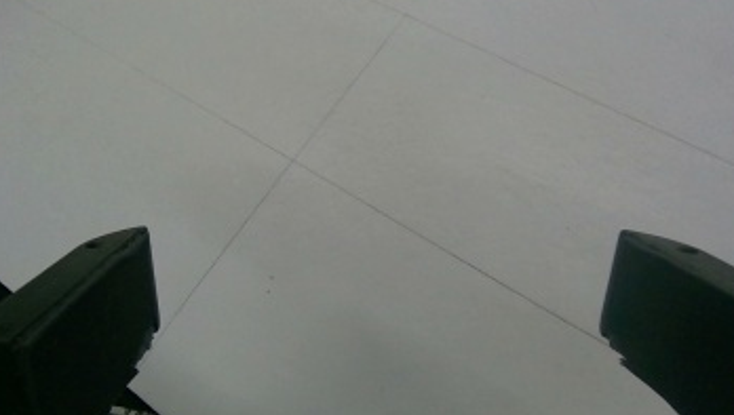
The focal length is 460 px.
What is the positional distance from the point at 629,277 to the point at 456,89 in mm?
141

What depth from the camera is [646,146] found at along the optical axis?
20.0 cm

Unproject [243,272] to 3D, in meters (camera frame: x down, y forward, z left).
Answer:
(0.026, 0.179, 0.049)

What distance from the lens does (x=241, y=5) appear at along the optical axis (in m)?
0.23

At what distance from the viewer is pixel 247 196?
0.627ft

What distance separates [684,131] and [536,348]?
0.11 meters

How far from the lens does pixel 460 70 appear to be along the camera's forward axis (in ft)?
0.70

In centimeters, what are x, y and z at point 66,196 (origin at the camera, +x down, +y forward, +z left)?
(-0.5, 19.1, 13.2)

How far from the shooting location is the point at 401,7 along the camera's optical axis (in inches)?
8.97

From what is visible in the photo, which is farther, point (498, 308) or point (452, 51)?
point (452, 51)

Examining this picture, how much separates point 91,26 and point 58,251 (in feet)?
0.40

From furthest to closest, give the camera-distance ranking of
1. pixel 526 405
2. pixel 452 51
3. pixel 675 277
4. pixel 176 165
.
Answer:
pixel 452 51 → pixel 176 165 → pixel 526 405 → pixel 675 277

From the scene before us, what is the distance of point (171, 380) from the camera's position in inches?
6.45

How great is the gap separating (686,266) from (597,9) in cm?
19.2

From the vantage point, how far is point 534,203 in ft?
0.62

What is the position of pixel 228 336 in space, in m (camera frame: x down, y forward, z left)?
(0.049, 0.170, 0.053)

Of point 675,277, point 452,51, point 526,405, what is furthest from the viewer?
point 452,51

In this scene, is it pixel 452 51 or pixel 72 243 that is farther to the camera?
pixel 452 51

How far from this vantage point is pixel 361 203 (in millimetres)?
190

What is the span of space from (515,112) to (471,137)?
2.3cm

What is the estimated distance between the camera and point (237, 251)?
18.2 cm

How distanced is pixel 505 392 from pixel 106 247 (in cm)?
14.1
